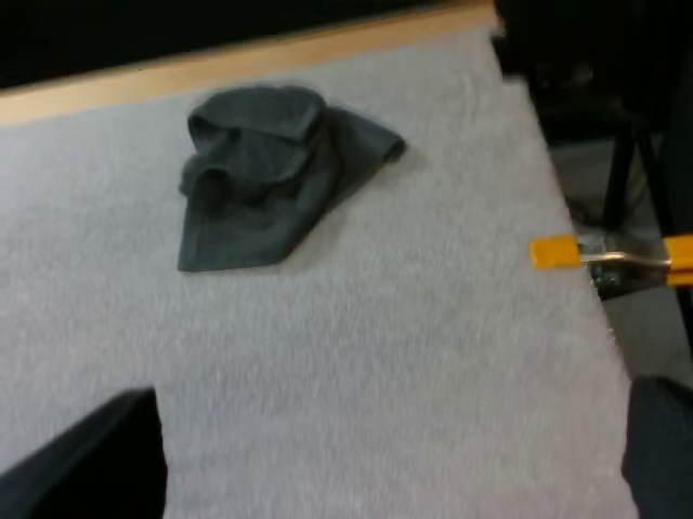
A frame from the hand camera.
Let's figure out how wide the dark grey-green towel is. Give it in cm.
16.2 cm
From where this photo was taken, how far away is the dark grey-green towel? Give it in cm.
58.3 cm
